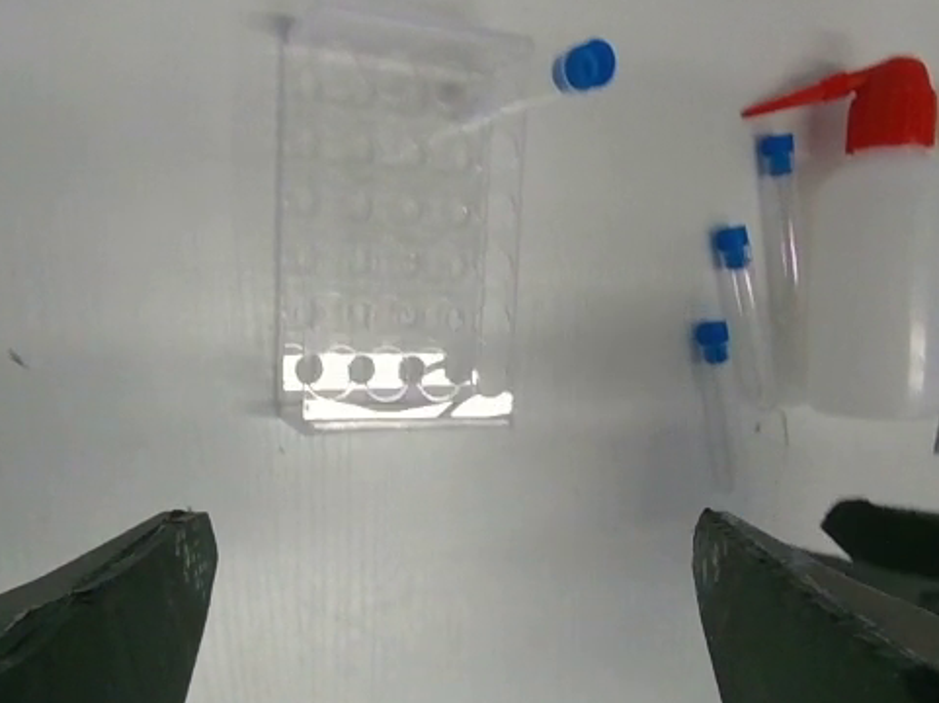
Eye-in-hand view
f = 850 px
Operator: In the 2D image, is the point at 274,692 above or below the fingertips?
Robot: below
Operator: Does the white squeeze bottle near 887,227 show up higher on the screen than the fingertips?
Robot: yes
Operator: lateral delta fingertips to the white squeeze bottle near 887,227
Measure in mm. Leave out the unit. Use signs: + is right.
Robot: 176
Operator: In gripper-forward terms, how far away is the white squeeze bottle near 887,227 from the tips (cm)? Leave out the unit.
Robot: 20.4
